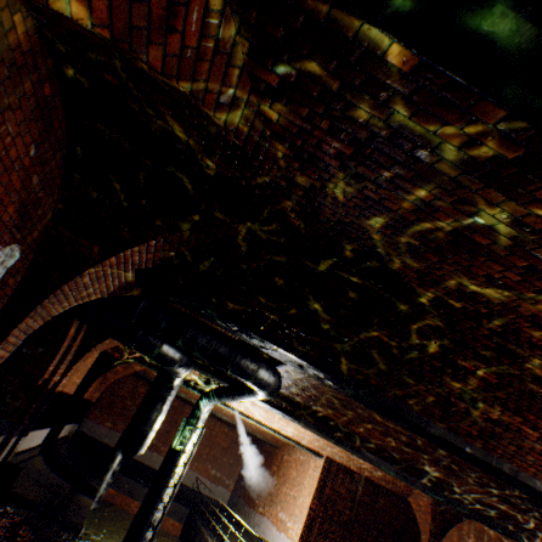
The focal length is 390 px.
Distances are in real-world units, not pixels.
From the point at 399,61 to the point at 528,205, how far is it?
1180mm

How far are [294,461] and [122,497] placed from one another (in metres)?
8.97

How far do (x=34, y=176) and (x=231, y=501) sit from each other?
23.0 metres

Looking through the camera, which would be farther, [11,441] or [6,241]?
[11,441]

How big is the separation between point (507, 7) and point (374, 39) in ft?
1.81

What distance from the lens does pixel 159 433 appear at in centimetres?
2264

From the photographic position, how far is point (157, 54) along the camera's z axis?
6.96ft

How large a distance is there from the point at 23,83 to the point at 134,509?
70.5 ft

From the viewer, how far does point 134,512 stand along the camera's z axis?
1916cm

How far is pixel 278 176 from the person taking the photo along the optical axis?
10.6 ft

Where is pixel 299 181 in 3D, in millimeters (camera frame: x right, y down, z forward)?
(227, -738, 3182)

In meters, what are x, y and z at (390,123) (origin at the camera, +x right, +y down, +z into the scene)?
(0.66, -0.83, 2.19)

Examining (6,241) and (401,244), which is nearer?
(401,244)

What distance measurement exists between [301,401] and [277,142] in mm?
8129

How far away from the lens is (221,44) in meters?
2.13

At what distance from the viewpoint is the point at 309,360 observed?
226 inches

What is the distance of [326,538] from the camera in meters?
14.4

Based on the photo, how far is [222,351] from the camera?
7207 millimetres

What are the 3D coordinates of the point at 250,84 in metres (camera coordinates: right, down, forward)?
(-0.13, -1.18, 2.41)

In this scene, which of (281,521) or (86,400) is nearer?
(281,521)

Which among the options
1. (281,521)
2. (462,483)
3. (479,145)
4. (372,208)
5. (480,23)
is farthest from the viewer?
(281,521)

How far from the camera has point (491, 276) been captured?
3211 mm

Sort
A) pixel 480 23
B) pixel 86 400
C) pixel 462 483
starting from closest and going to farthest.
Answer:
pixel 480 23, pixel 462 483, pixel 86 400
